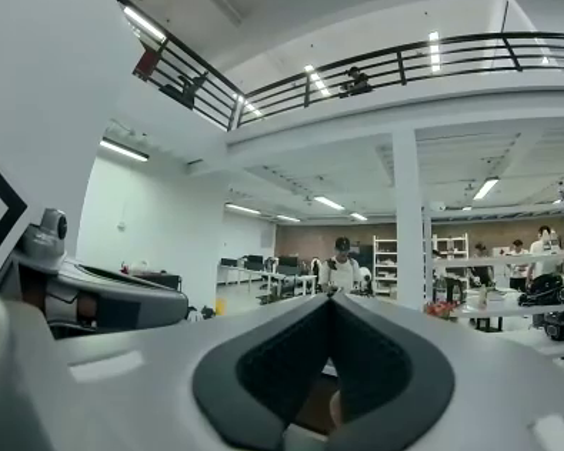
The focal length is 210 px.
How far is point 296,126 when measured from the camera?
7.258ft

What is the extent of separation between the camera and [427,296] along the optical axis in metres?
1.396

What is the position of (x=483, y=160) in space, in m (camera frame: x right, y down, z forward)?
(2.778, -0.859, 2.087)

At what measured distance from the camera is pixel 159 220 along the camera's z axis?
11.118 ft

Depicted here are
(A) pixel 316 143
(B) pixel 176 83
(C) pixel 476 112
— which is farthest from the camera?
(B) pixel 176 83

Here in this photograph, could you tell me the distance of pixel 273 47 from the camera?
3003 millimetres

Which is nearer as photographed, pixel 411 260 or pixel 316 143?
pixel 411 260

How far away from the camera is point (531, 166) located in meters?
1.768

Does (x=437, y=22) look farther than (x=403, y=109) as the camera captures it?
Yes

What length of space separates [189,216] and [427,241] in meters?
3.667

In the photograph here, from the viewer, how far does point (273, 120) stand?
2369 millimetres

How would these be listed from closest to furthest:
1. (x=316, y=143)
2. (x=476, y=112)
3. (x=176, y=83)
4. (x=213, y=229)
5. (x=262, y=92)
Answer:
(x=476, y=112) < (x=316, y=143) < (x=176, y=83) < (x=262, y=92) < (x=213, y=229)

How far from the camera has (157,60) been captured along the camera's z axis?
2005 millimetres

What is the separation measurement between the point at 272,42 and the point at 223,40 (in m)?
1.352

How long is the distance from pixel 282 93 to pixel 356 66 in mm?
1107

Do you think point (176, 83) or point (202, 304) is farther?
point (202, 304)

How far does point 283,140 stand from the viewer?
7.682 ft

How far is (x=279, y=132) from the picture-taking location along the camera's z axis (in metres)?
2.389

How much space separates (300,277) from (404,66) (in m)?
4.633

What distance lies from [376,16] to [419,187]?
4000 mm

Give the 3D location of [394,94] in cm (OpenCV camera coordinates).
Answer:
(96.1, -116.2, 151.4)

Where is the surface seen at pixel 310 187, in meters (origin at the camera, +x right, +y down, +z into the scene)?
(0.580, -0.787, 4.423)

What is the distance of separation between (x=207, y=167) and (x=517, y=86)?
3.973 metres
